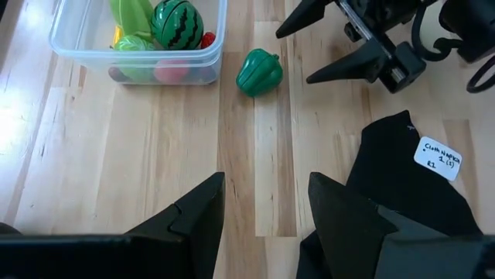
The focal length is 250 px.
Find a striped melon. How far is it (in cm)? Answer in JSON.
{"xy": [178, 25], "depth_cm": 27.9}
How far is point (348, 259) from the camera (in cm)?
7.4
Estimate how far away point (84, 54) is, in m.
0.249
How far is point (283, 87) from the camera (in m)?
0.315
